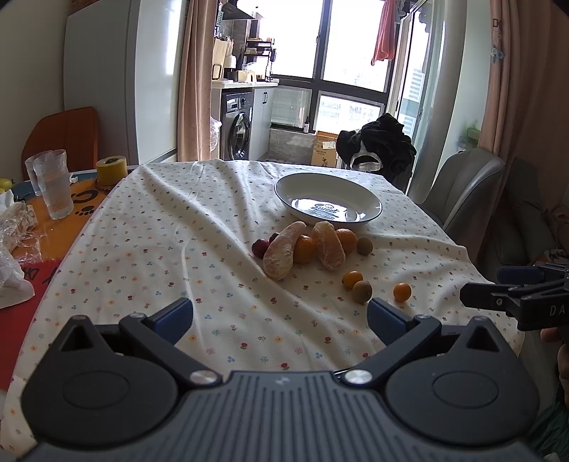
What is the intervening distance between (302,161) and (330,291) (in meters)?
2.868

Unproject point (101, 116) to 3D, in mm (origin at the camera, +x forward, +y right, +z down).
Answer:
(880, -792, -532)

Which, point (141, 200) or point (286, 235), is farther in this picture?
point (141, 200)

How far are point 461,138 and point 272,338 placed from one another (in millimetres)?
1516

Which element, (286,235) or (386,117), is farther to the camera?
(386,117)

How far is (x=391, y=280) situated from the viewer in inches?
14.00

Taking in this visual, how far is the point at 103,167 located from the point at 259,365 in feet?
1.802

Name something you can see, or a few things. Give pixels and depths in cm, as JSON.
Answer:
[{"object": "white bowl", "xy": [328, 200], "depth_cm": 53.3}, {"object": "small red fruit", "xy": [260, 248], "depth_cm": 36.0}, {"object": "lone small orange", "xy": [402, 291], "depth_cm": 31.6}, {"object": "yellow tape roll", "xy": [111, 170], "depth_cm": 50.4}]

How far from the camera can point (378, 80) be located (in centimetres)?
237.7

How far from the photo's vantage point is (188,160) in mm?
1342

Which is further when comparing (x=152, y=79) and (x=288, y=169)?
(x=152, y=79)

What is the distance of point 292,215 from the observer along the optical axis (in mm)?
474

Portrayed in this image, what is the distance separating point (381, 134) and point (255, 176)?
978mm

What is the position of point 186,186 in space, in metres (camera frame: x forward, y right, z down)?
(0.534, -0.204, -0.108)

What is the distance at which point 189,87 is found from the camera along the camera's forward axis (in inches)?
44.74

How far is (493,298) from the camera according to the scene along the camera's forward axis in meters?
0.138

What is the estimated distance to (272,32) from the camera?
7.714 ft

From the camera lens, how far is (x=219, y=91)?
60.07 inches
